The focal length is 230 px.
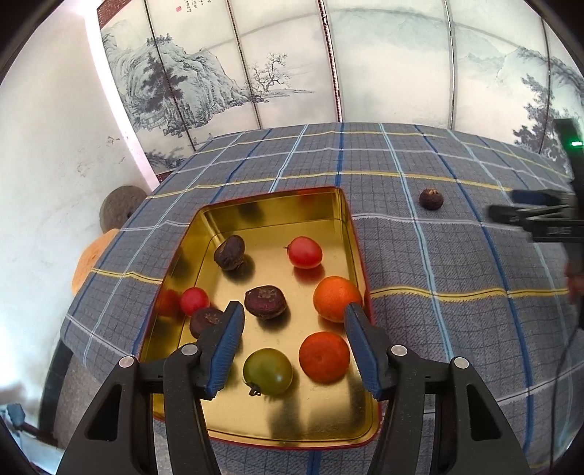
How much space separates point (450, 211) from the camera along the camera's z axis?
24.7 centimetres

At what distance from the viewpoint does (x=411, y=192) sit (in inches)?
11.30

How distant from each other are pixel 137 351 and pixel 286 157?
415 millimetres

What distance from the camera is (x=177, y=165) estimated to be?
54.90 inches

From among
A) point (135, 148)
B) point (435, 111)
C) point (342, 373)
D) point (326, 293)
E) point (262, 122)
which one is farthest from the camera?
point (135, 148)

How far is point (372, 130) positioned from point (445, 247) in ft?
1.284

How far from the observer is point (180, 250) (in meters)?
0.217

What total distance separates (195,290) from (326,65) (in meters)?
0.914

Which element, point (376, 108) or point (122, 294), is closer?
point (122, 294)

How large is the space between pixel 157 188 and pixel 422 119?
0.984 m

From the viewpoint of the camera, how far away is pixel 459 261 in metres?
0.196

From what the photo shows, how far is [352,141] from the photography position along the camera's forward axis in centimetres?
43.7

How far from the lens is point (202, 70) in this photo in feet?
2.828

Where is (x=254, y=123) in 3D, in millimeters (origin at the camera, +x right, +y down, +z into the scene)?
(-210, -676, 1083)

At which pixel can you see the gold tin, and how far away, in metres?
(277,204), 0.255 metres

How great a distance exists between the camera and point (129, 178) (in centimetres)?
132.2

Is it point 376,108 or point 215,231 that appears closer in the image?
point 215,231

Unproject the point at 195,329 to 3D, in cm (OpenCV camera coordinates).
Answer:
(-8.1, 6.8, 16.5)
